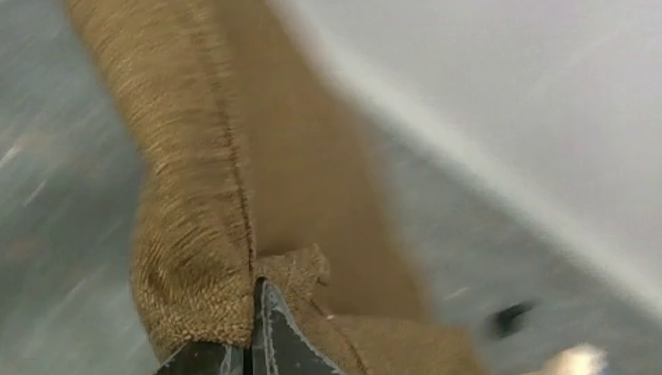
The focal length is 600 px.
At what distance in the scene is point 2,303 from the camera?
434mm

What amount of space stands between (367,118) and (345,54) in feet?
0.26

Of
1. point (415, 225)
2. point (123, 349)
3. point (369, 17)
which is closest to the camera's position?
point (123, 349)

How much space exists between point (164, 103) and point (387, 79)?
532 mm

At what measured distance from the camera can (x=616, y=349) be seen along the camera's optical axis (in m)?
0.55

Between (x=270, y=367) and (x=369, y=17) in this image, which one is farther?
(x=369, y=17)

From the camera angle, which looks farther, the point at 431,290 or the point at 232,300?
the point at 431,290

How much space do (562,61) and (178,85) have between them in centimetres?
46.5

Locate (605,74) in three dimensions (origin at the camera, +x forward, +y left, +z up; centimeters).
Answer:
(52.3, -21.9, 9.1)

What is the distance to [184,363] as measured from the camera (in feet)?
0.29

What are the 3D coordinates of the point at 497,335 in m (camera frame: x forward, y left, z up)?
(0.531, -0.141, -0.128)

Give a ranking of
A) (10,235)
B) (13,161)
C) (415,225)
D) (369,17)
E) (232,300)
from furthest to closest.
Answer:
(369,17) > (415,225) > (13,161) > (10,235) > (232,300)

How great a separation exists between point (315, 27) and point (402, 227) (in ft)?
0.82

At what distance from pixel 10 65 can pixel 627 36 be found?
0.55m

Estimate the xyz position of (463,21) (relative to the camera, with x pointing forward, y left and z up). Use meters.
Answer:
(0.570, -0.117, 0.149)

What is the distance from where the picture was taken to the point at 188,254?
124mm

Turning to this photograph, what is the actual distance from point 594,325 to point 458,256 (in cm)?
13.4

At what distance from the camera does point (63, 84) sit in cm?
57.9

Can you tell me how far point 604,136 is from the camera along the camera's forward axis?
550 millimetres

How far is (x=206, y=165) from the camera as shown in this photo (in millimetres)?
134

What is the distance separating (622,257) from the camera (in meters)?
0.60

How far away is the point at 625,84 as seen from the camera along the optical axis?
1.698 feet

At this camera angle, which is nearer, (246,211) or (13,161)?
(246,211)
